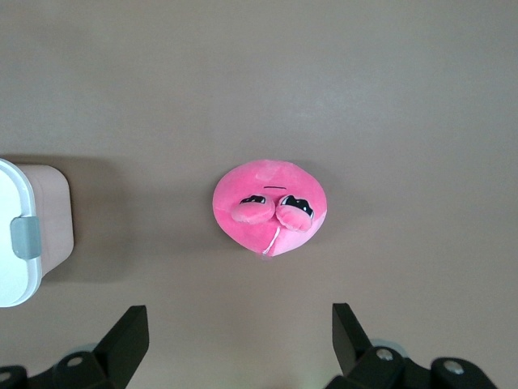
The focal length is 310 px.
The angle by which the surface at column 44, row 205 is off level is 82 deg.
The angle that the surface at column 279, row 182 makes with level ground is 44 deg.
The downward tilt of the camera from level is 80 deg.
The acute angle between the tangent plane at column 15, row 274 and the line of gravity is 89 deg.
